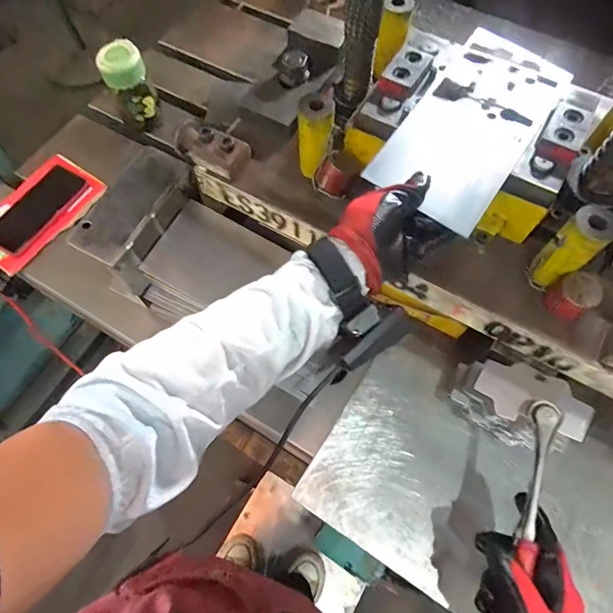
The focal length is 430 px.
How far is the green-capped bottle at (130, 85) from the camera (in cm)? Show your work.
Edges: (110, 42), (150, 130)
True span ~ 15.7 cm
Apparent span = sqrt((150 - 110)**2 + (130 - 42)**2) = 97 px
Depth = focal length * true span / apparent span = 430 * 15.7 / 97 = 69.6 cm
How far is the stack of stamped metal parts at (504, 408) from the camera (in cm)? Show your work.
Edges: (454, 377), (586, 435)
True span ~ 16.3 cm
Apparent span = sqrt((586 - 454)**2 + (435 - 377)**2) = 144 px
Depth = focal length * true span / apparent span = 430 * 16.3 / 144 = 48.7 cm
